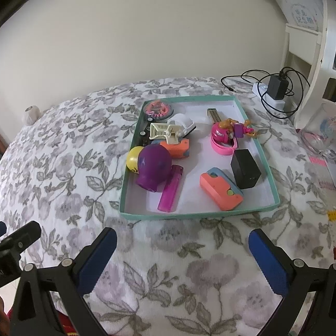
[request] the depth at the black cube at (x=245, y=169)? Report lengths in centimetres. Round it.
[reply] 21 centimetres.
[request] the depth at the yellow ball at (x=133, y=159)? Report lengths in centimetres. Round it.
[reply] 25 centimetres.
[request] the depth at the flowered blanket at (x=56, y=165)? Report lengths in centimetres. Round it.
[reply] 35 centimetres.
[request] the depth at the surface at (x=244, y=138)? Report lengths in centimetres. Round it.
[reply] 30 centimetres.
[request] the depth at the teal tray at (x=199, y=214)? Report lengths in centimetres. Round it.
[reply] 20 centimetres.
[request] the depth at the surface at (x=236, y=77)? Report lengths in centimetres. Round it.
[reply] 49 centimetres.
